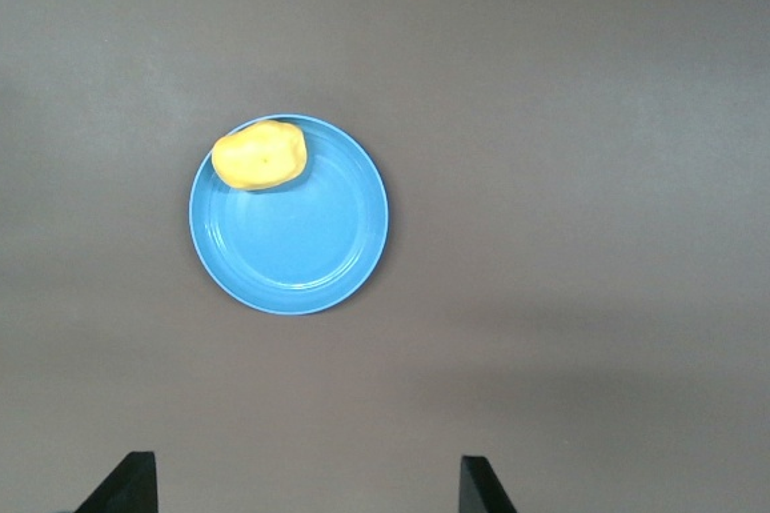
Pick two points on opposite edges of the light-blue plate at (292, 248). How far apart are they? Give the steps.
True size ≈ 20.1 cm
Opposite edges: (189, 214), (388, 214)
Size in pixels = 388 − 189 = 199 px
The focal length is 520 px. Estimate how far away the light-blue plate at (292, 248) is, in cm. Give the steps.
Depth = focal length × true size / size in pixels = 520 × 20.1 / 199 = 52.5 cm
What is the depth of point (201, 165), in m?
0.512
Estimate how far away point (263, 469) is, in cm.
58.5
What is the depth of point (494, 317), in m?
0.544
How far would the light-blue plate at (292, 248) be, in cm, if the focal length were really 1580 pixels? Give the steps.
Depth = focal length × true size / size in pixels = 1580 × 20.1 / 199 = 159.6 cm
